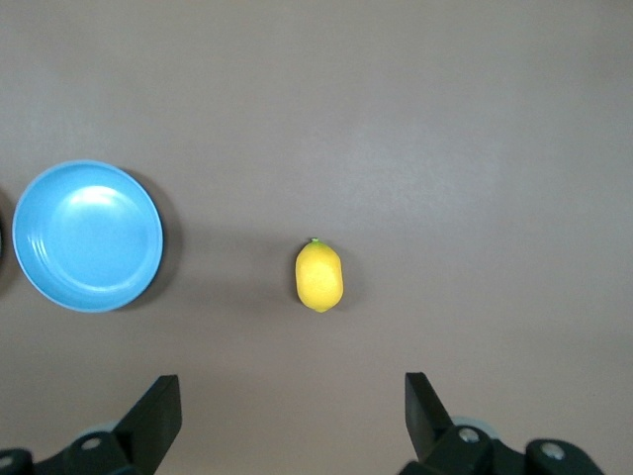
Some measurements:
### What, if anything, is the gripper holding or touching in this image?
Nothing

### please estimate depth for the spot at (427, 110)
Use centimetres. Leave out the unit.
49.9

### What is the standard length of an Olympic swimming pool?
An Olympic swimming pool is 50 metres long.

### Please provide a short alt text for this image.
Blue plate and lemon on plain surface

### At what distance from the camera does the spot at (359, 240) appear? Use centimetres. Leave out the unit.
51.5

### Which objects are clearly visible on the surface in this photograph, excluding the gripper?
A blue plate and a lemon

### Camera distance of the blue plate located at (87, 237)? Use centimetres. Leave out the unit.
51.2

